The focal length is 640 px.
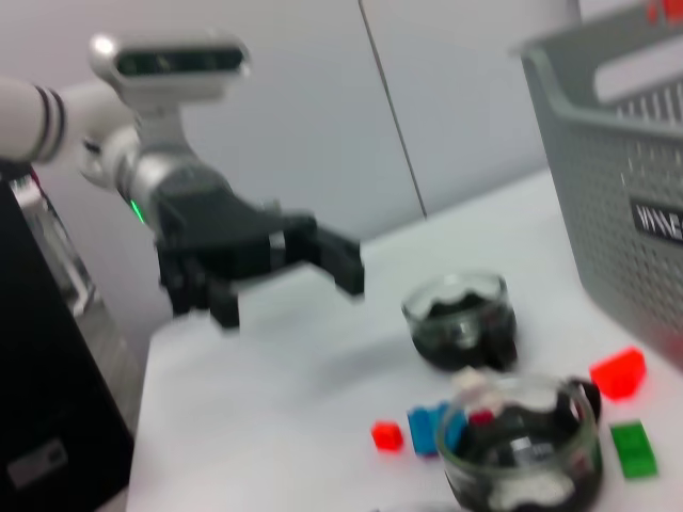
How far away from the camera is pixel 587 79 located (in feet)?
1.570

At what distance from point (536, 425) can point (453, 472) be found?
0.062 m

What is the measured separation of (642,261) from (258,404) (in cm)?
30.0

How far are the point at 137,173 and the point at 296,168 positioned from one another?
0.330 meters

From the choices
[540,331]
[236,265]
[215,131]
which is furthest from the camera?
[215,131]

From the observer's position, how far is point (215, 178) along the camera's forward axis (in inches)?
17.90

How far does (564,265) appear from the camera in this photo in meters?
0.561

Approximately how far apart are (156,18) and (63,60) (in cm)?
10.7

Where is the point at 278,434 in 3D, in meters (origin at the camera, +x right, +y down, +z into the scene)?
(-0.050, 0.126, 0.465)

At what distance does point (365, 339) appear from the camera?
55.4cm

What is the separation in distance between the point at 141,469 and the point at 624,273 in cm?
36.5

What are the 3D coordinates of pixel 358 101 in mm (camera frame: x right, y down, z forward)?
(12, -185, 760)

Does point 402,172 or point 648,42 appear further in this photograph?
point 402,172

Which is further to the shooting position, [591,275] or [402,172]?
[402,172]

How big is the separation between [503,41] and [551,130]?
396mm

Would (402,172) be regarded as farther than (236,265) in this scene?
Yes

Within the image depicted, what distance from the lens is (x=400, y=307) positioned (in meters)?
0.588

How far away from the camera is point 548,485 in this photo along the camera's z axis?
0.294 metres

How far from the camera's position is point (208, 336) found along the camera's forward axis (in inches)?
26.84

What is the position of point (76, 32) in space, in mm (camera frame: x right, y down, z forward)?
(-283, -237, 682)

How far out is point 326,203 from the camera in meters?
0.789

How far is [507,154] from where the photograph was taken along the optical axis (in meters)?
0.817

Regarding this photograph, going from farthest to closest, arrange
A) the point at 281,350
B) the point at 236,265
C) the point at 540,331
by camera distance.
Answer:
the point at 281,350 > the point at 540,331 > the point at 236,265
